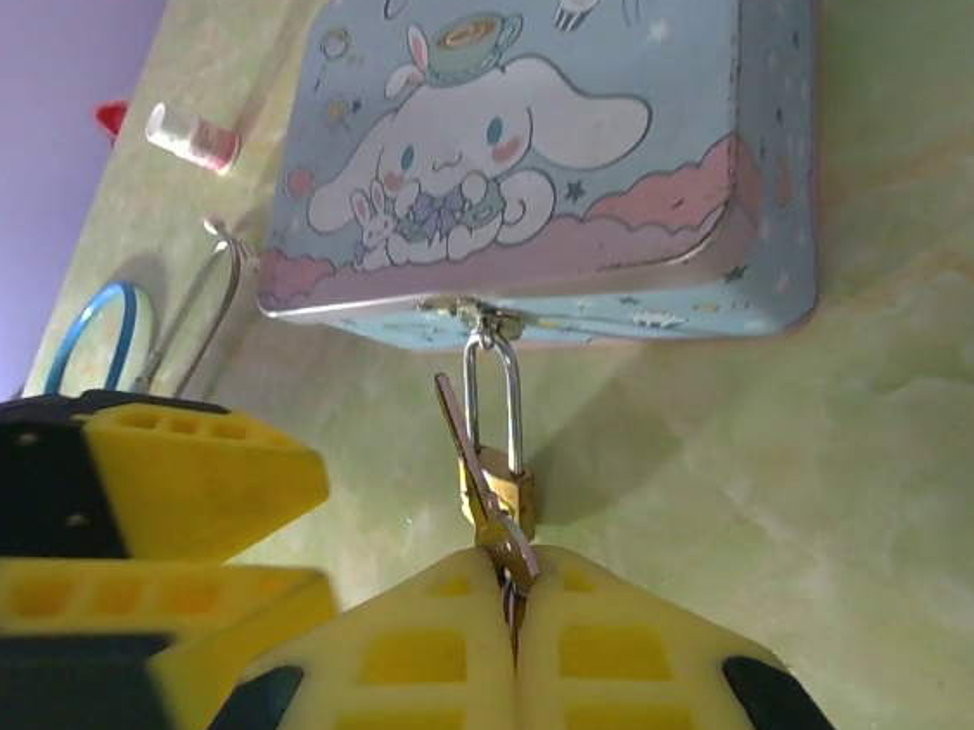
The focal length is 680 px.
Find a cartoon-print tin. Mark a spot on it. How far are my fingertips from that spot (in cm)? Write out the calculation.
Where the fingertips would meet: pixel (512, 586), depth ~ 9.3 cm
Cartoon-print tin: pixel (554, 118), depth ~ 17.2 cm
Ahead = object depth - fingertip depth = 17.2 - 9.3 = 7.9 cm
Right of the fingertips ~ 1.2 cm
Down from the fingertips ~ -8.9 cm
Straight-line distance = sqrt(ahead**2 + right**2 + down**2) = sqrt(7.9**2 + 1.2**2 + (-8.9)**2) = 12.0 cm
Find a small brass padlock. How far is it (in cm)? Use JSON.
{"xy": [504, 467], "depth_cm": 22.4}
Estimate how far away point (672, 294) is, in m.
0.17
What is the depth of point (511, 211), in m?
0.17
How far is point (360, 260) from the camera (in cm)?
20.8
